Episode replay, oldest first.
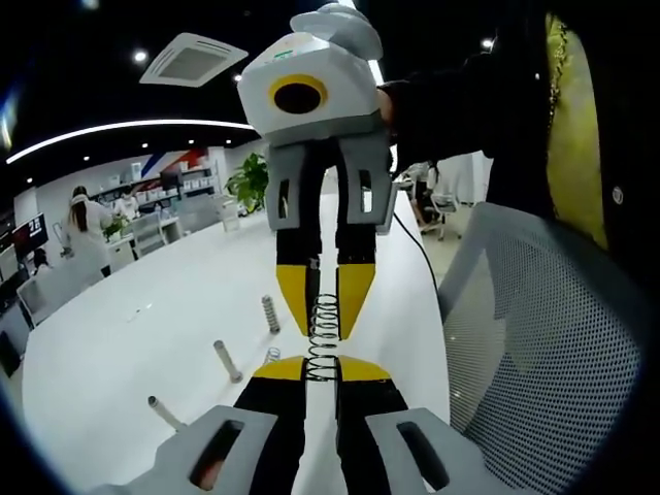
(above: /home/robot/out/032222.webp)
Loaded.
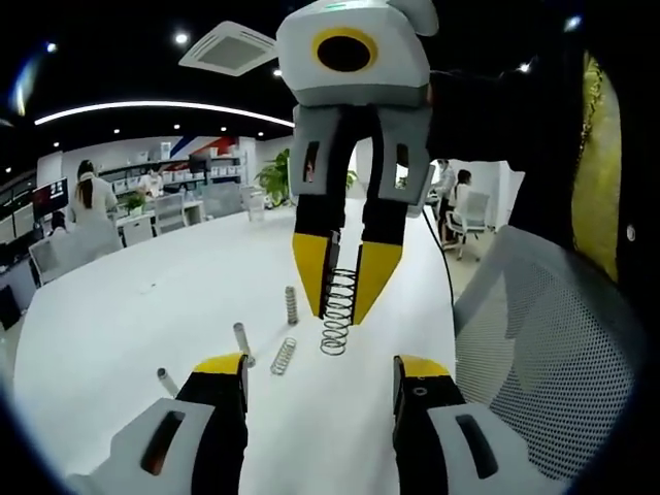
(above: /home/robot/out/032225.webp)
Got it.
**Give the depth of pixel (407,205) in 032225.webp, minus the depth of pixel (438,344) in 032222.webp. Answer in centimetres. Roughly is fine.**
-12 centimetres

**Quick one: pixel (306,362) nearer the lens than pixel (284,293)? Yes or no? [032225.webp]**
Yes

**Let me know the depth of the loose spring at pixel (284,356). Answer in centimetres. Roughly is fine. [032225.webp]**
24 centimetres

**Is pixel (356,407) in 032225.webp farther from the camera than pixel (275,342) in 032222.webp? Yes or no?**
No

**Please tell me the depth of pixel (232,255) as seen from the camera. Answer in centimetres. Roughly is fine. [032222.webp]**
65 centimetres

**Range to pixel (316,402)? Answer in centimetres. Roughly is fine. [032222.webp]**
18 centimetres

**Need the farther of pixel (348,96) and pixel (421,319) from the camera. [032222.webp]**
Pixel (421,319)

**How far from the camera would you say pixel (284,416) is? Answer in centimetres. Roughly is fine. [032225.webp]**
16 centimetres

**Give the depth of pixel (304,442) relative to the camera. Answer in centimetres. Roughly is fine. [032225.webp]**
14 centimetres

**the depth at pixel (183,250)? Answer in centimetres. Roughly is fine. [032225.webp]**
65 centimetres

